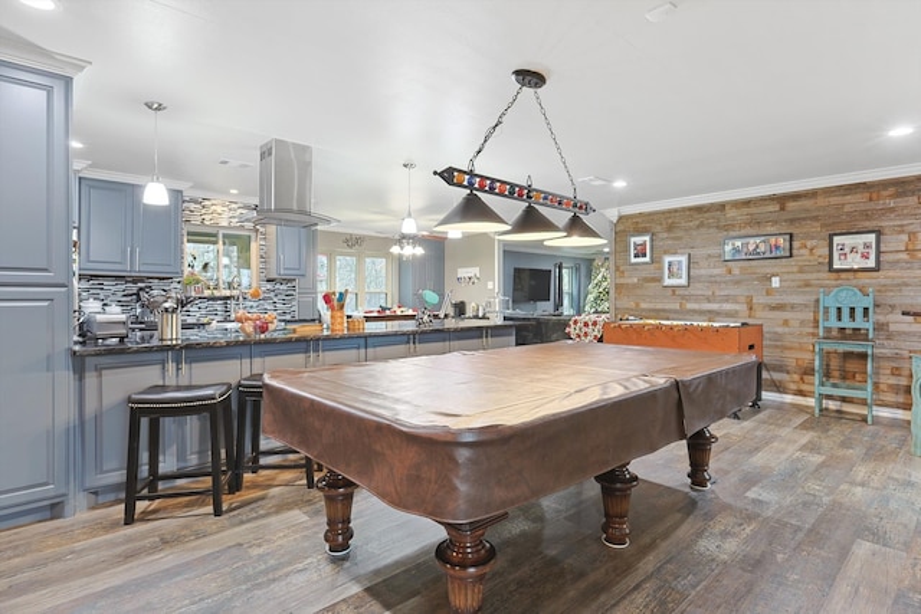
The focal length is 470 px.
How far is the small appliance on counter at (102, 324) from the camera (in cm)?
280.9
